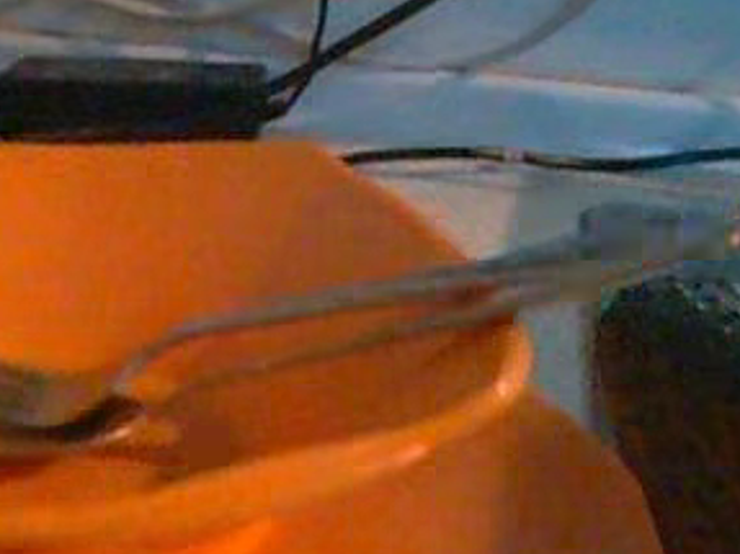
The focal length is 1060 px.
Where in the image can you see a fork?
[339, 300]

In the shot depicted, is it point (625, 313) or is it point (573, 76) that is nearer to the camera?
point (625, 313)

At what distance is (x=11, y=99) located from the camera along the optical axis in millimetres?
480

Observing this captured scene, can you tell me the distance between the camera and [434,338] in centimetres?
22.7

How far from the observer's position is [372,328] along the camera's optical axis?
240 mm

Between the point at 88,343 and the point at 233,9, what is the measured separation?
0.27m

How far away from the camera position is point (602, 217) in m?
0.45

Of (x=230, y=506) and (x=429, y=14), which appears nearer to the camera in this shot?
(x=230, y=506)

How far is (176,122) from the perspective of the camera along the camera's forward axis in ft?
1.60

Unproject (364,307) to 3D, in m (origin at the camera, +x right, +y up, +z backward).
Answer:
(-0.002, -0.007, -0.244)

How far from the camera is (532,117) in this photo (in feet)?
1.67

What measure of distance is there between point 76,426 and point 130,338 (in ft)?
0.15

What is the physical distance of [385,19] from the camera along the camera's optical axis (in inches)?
17.29

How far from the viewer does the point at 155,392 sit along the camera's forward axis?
0.26 m

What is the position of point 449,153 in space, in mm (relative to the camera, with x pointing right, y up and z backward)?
(35, 56, -487)

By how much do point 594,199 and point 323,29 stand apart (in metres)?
0.15

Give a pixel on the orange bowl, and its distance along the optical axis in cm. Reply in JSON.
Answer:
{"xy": [63, 289], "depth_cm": 28.8}

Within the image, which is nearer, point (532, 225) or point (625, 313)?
point (625, 313)

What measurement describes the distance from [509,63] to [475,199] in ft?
0.29
